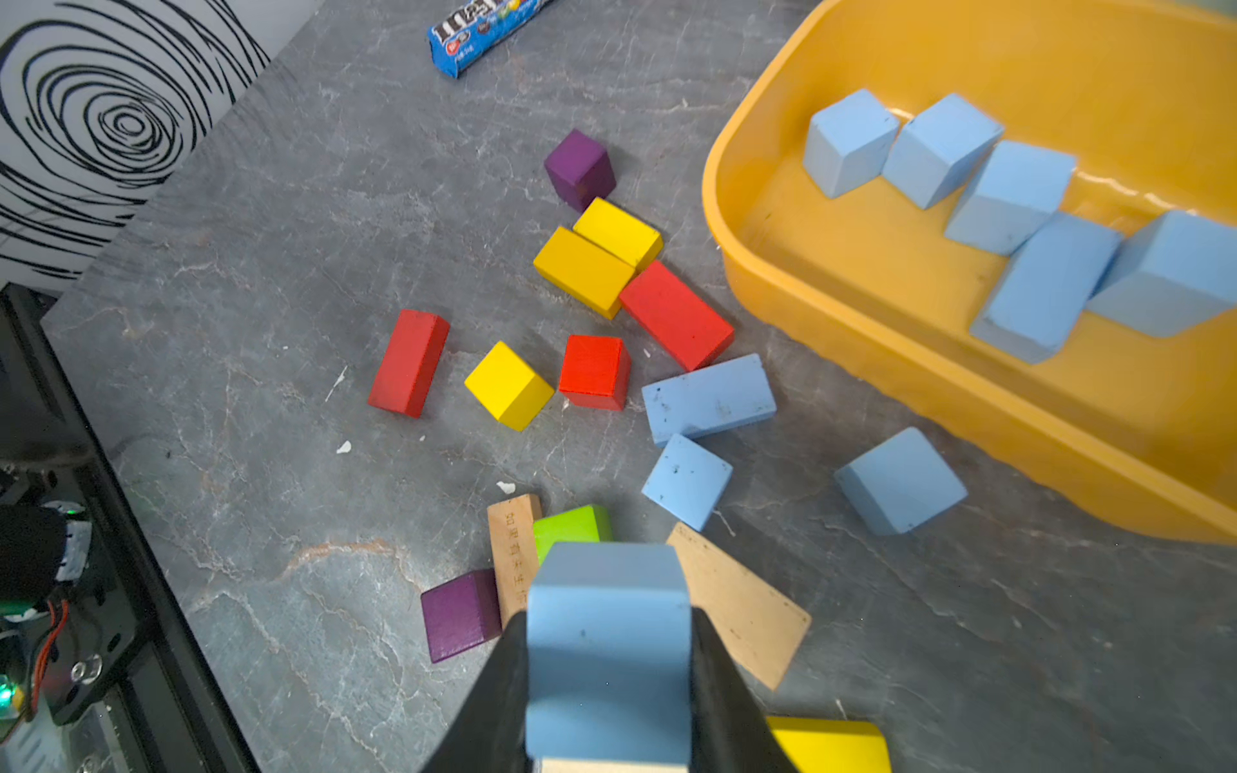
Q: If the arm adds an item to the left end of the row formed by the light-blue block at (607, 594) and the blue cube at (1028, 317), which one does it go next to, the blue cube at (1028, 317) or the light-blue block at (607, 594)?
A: The light-blue block
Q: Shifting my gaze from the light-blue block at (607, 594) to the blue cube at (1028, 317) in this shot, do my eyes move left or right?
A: Right
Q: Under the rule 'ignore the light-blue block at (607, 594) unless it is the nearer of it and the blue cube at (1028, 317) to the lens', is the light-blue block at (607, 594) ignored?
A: No
